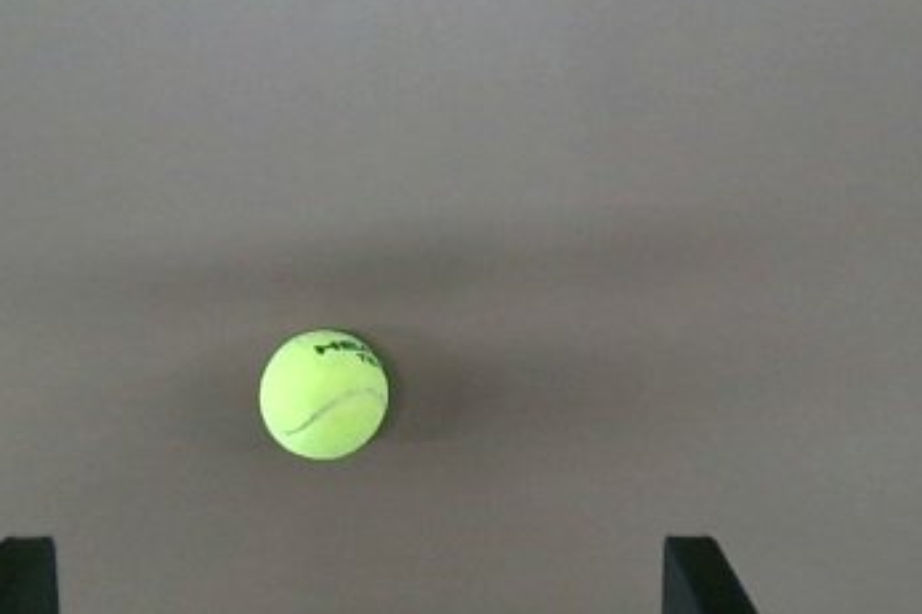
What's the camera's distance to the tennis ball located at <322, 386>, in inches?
21.0 in
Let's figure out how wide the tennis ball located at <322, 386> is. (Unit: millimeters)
66 mm
